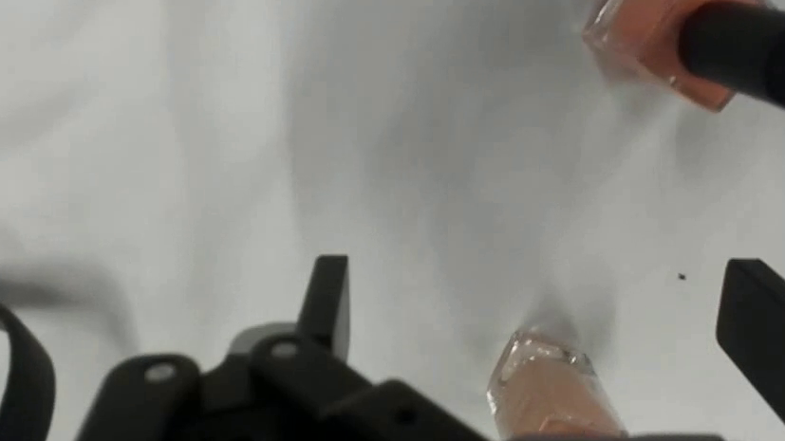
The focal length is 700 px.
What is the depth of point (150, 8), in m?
0.192
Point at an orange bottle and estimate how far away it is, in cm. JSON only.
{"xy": [654, 18], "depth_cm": 16.4}
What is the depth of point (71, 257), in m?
0.215
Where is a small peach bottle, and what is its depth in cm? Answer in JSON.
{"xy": [552, 398], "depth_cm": 20.3}
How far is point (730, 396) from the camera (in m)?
0.246
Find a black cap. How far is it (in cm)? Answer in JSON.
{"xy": [769, 55], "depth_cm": 12.7}
